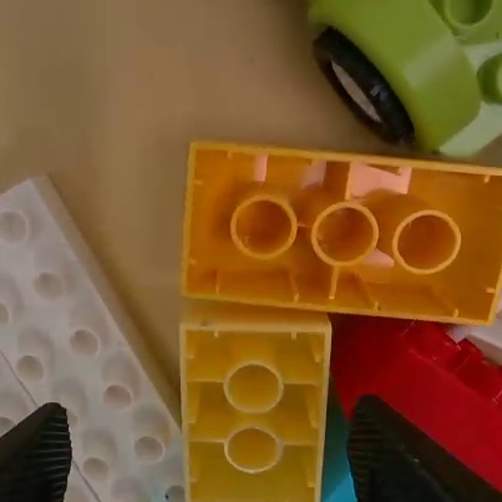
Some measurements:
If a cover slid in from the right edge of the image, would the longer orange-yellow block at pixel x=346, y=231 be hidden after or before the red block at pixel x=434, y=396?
after

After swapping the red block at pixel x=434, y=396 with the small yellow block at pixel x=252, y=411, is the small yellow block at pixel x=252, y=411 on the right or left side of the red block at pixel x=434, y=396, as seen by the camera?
right

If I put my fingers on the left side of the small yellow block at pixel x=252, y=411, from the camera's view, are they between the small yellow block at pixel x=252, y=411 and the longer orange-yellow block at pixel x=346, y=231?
no

